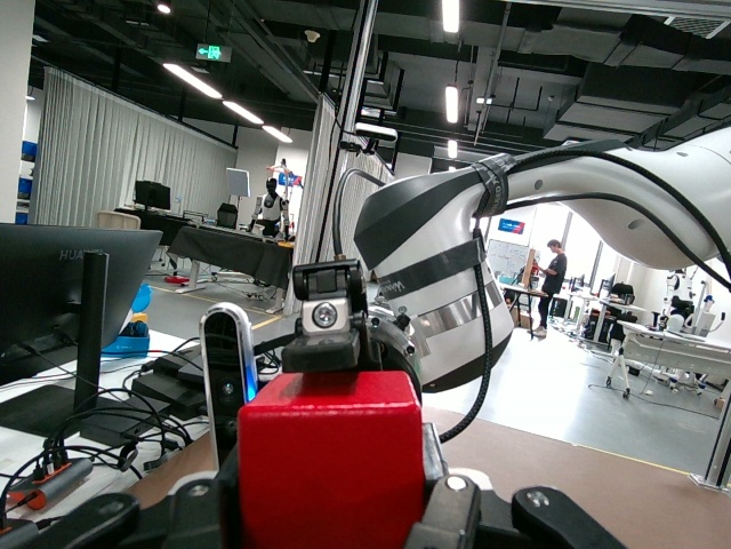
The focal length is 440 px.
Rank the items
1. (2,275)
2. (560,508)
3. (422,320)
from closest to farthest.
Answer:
(560,508)
(422,320)
(2,275)

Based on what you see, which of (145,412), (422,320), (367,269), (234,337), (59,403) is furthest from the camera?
(59,403)

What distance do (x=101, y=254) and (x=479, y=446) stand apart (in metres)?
0.98

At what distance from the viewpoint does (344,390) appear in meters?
0.13

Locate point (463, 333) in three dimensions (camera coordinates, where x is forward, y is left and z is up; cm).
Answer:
(41.4, -8.8, -5.0)

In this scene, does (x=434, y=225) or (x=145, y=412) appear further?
(x=145, y=412)

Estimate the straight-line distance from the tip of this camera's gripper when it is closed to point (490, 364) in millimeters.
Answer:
280

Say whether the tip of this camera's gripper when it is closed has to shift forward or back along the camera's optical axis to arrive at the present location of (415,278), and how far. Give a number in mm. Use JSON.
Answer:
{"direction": "forward", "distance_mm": 257}

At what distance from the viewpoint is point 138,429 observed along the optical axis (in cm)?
85.0

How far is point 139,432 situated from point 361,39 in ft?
3.71

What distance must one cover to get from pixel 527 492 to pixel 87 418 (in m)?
0.97

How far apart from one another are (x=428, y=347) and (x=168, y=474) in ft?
1.93

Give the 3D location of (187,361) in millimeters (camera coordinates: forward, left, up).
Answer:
(1111, 456, -207)

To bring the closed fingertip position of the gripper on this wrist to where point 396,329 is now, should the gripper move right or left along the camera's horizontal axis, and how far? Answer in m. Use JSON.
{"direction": "right", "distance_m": 0.029}

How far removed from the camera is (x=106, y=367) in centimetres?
113.2

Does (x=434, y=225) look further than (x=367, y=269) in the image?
No

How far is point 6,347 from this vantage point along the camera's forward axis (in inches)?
31.13

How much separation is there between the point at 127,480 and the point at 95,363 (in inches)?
10.95

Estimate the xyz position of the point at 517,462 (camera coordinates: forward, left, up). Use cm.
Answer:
(108.5, -36.7, -45.1)

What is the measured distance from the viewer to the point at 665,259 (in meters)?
0.47

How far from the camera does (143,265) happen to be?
3.659 ft

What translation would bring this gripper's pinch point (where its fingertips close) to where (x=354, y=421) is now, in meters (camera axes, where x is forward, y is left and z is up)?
(-0.050, -0.007, 0.025)

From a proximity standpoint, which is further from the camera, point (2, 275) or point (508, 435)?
point (508, 435)

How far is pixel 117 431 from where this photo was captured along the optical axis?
0.83 metres

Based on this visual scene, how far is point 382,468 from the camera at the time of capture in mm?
114

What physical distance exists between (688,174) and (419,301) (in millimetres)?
310

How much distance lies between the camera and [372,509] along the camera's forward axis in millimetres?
113
